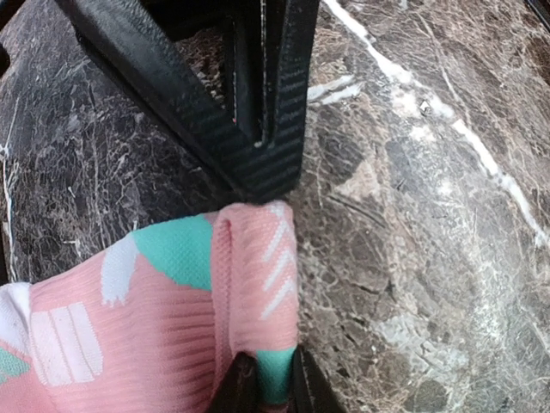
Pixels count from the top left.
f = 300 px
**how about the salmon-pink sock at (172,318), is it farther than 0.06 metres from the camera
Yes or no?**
Yes

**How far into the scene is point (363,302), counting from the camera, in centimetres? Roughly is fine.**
9

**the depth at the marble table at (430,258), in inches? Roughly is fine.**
3

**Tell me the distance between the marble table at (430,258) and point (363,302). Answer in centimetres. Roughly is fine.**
3

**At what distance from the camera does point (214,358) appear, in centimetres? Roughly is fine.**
9

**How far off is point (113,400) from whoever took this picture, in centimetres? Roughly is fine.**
10

